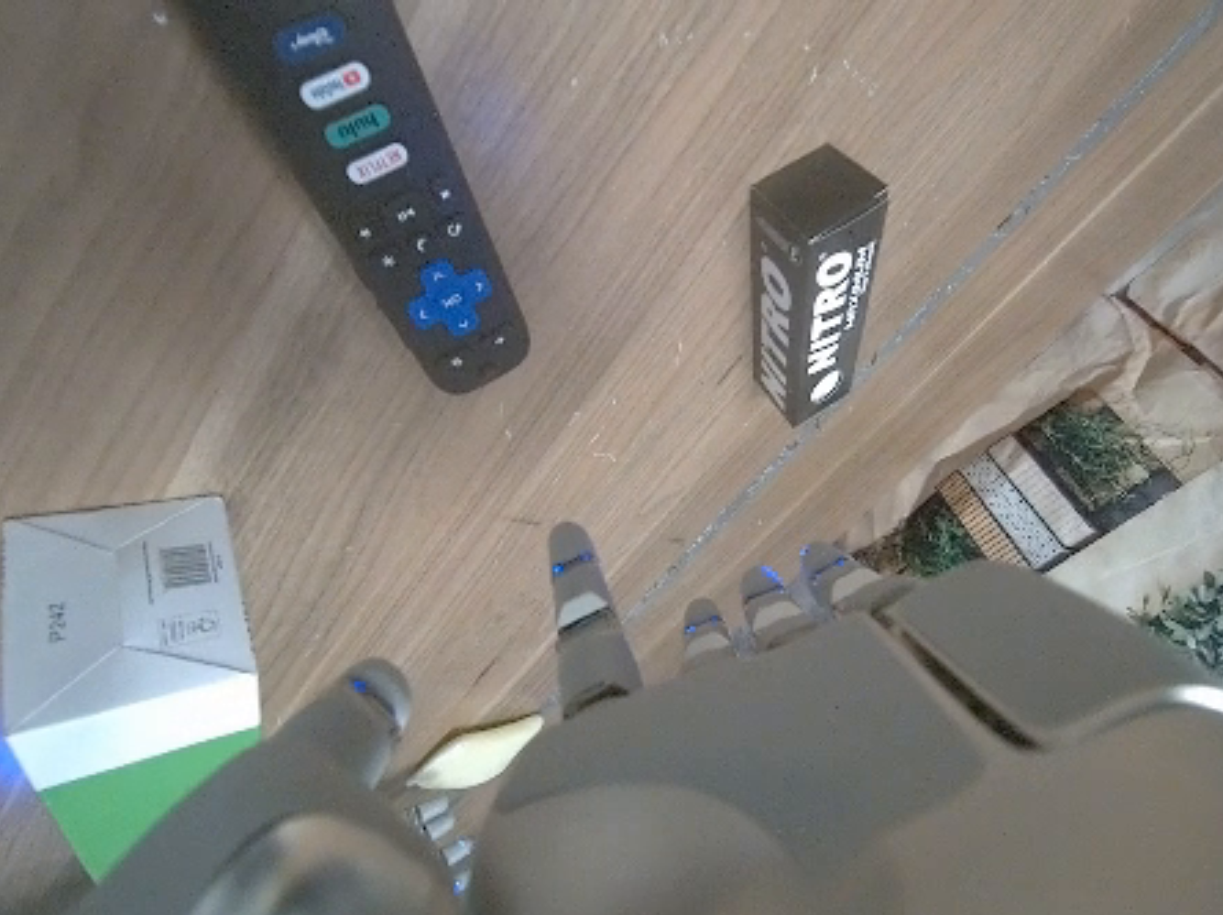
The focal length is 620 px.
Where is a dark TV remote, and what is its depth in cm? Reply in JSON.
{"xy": [320, 64], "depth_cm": 14.5}
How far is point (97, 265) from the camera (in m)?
0.169
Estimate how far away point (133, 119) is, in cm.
15.2
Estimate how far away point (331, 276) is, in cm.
20.4
